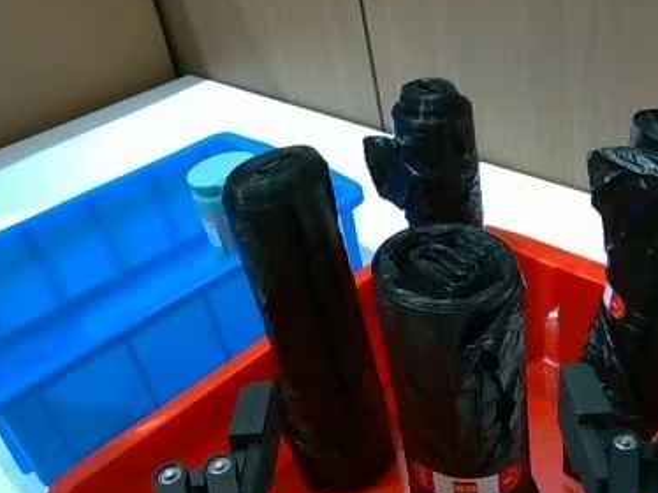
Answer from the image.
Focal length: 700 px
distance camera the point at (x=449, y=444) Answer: Somewhere near 20.9 centimeters.
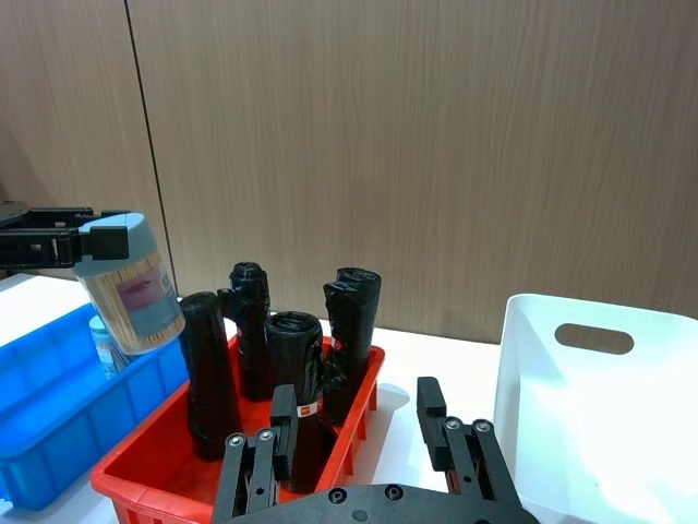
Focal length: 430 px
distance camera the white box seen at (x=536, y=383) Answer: Somewhere near 51.6 centimeters.
